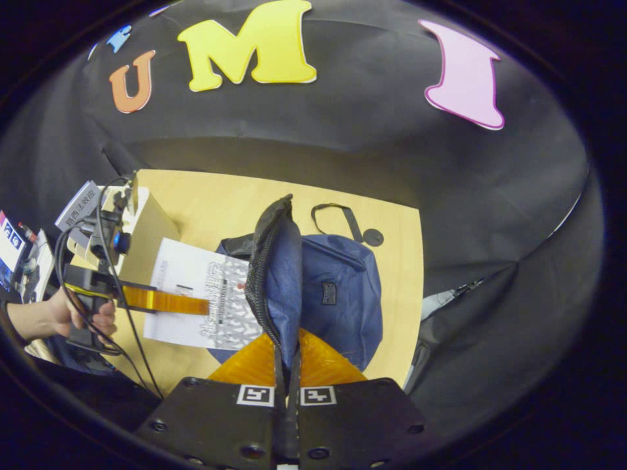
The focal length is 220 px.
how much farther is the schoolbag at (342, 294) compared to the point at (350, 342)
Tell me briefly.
Roughly 0.068 metres.

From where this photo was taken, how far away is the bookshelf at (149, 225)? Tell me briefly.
Around 0.382 metres.

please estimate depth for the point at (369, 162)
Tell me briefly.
That's 0.490 metres.

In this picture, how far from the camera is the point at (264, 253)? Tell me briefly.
Roughly 0.124 metres from the viewpoint.

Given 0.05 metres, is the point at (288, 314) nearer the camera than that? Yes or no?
no

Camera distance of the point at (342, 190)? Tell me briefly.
Looks like 0.635 metres.

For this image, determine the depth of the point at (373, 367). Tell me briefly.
It's roughly 0.354 metres from the lens.

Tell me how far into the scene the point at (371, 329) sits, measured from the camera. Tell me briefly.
About 0.373 metres.

